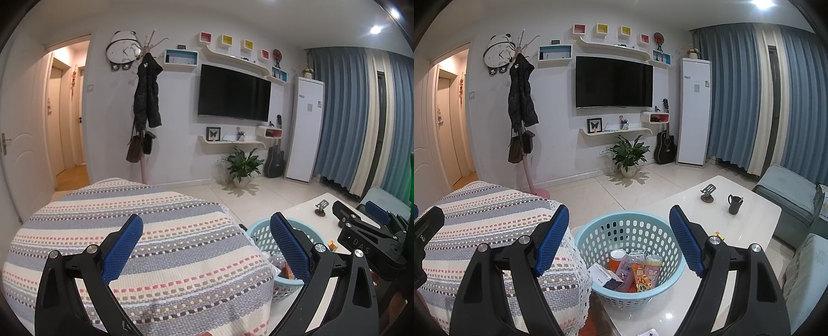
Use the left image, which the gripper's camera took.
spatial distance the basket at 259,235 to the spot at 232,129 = 1.8 m
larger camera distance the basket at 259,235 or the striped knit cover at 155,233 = the basket
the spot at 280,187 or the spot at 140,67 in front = the spot at 140,67
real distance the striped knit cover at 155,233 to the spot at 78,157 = 3.4 m
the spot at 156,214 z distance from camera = 0.4 m
